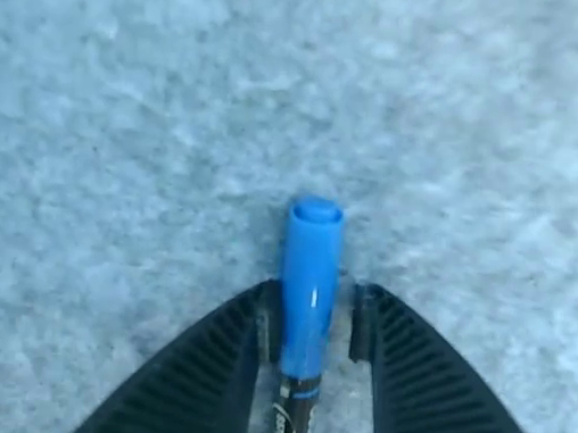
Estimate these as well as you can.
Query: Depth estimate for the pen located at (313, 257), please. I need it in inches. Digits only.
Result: 4.6
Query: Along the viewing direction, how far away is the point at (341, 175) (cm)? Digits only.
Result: 11.4
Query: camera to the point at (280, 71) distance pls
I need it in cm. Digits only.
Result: 10.7
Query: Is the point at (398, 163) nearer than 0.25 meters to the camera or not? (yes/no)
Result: yes
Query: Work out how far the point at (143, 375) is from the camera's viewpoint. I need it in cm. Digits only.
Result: 9.5
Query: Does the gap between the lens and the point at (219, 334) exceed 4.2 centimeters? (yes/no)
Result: yes
